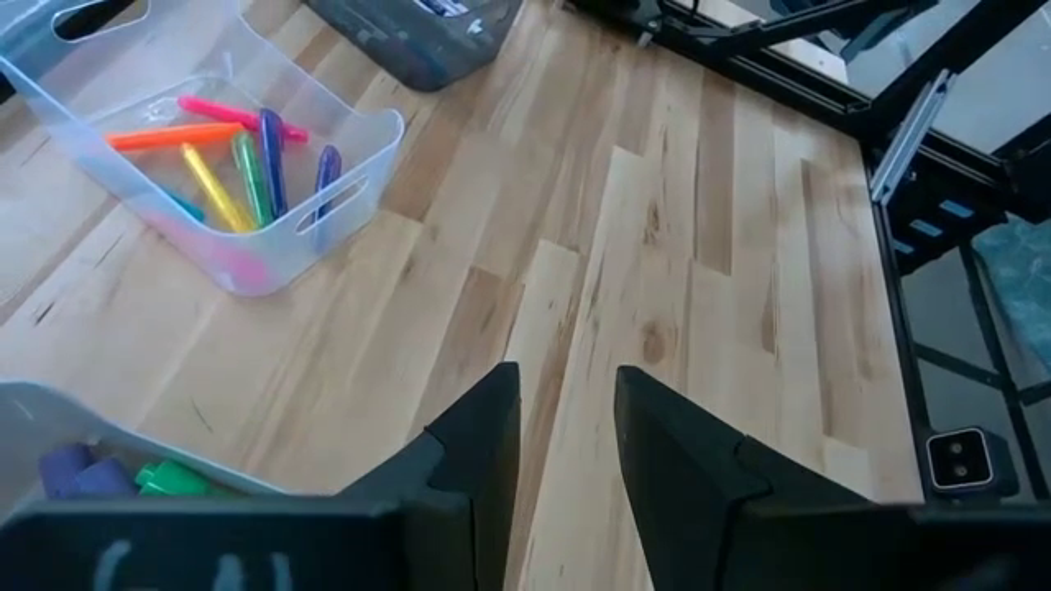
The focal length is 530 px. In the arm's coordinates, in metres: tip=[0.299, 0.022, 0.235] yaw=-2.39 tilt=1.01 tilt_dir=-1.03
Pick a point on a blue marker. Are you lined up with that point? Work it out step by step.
Blue marker: pixel (271, 125)
Where the gripper would land if lowered vertically: (419, 572)
Offset right in the image ≈ -0.146 m
Offset up in the image ≈ 0.275 m
Image right, in the arm's axes = (cos(yaw), sin(yaw)) = (cos(-2.39), sin(-2.39)) = (-0.731, -0.683)
Image up, in the arm's axes = (-sin(yaw), cos(yaw)) = (0.683, -0.731)
Move = offset right * image right + offset up * image up = -0.146 * (-0.731, -0.683) + 0.275 * (0.683, -0.731) = (0.295, -0.101) m
Target = tip + move = (0.299, 0.022) + (0.295, -0.101) = (0.594, -0.079) m
Distance to move = sqrt(0.295^2 + (-0.101)^2) = 0.312 m
Lined up (within 0.02 m)? 0.312 >= 0.02, so no
